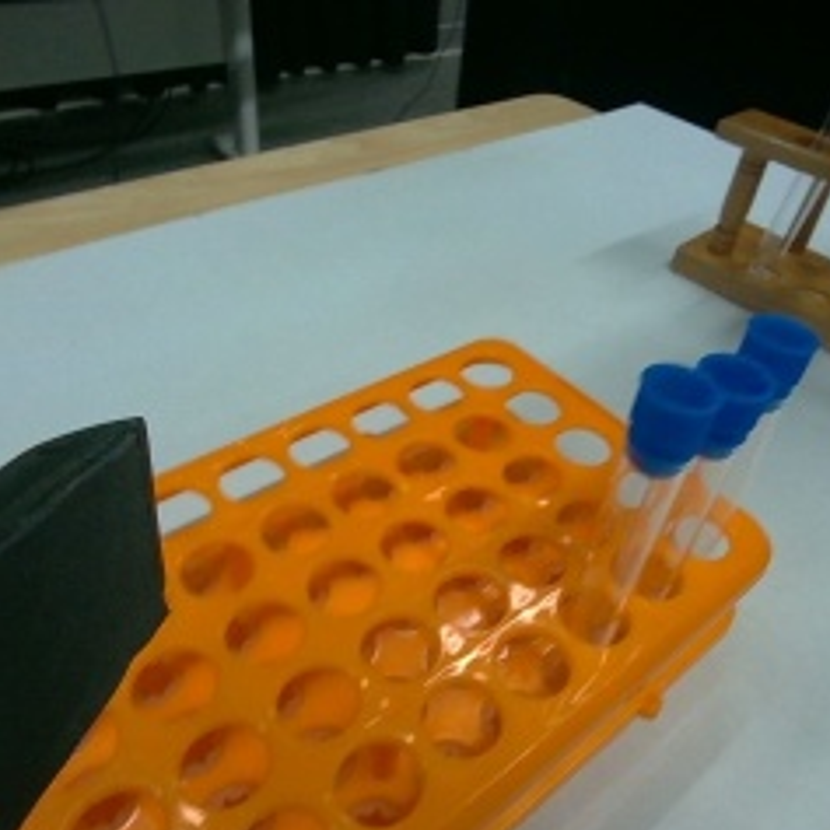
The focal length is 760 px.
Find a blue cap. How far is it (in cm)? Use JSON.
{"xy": [677, 397], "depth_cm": 15.0}
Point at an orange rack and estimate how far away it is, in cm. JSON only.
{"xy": [362, 695], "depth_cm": 16.9}
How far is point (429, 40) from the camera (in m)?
2.537
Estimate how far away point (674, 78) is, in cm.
115.6
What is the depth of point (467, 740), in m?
0.168
